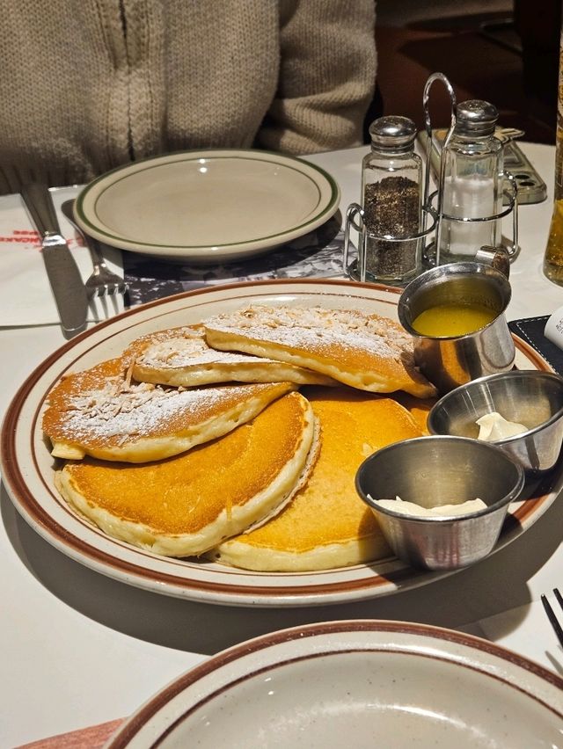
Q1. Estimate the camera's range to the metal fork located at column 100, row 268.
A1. About 105.2 centimetres.

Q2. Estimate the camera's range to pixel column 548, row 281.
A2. About 104.2 centimetres.

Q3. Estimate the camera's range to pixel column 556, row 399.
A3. About 79.0 centimetres.

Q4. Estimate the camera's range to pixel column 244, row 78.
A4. About 135.3 centimetres.

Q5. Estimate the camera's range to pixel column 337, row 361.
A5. About 82.8 centimetres.

